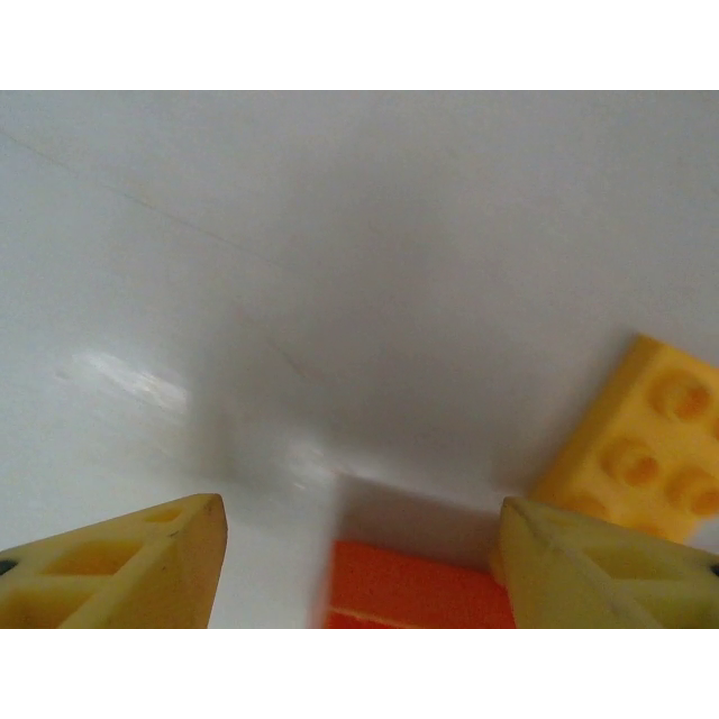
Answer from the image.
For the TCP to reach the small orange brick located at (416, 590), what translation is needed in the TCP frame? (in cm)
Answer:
Right: 1.2 centimetres, down: 1.6 centimetres, back: 0.6 centimetres.
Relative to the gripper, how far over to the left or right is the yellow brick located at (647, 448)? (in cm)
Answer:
Right: 5.7 centimetres.
